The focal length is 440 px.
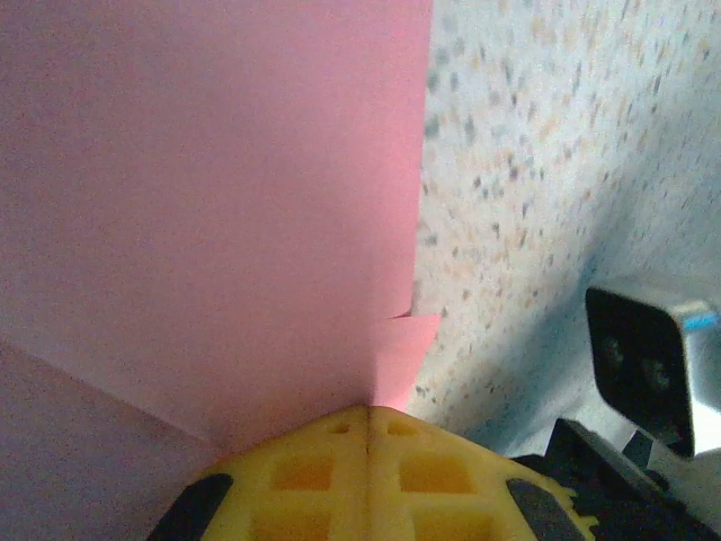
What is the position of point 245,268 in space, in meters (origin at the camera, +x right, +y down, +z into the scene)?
(-0.016, 0.000, 0.060)

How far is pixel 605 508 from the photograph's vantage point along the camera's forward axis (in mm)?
120

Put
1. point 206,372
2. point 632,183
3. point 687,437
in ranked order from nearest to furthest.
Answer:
1. point 206,372
2. point 687,437
3. point 632,183

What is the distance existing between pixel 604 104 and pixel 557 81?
0.024 metres

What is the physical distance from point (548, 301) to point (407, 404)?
0.193ft

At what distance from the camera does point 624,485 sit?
133mm

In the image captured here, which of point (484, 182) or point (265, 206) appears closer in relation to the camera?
point (265, 206)

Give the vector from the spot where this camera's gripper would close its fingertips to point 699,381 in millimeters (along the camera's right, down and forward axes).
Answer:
(80, -8, 10)

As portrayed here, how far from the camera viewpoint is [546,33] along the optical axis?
0.244 feet

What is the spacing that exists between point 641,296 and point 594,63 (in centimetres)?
6.1

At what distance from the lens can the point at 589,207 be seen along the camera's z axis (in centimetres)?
12.2

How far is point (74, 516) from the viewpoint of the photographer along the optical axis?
6.0cm

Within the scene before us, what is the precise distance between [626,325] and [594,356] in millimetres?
25

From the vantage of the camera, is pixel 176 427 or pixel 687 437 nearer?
pixel 176 427

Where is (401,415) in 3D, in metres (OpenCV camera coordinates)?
(0.008, 0.028, 0.084)

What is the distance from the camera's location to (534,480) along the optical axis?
0.214 ft

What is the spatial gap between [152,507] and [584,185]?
117 millimetres

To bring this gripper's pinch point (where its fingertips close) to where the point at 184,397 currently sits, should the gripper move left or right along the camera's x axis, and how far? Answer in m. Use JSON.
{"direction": "left", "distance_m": 0.027}

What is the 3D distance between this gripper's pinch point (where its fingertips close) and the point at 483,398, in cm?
5.9

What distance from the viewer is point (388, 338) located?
8.5 cm

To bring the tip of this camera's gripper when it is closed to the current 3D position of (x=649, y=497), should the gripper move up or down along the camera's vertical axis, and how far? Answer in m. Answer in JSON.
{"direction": "down", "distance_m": 0.034}

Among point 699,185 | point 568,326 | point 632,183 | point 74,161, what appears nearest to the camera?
point 74,161

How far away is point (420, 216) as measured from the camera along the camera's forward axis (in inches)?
2.99

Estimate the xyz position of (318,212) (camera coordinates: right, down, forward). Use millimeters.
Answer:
(-6, -8, 63)

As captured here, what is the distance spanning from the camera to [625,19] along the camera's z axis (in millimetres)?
88
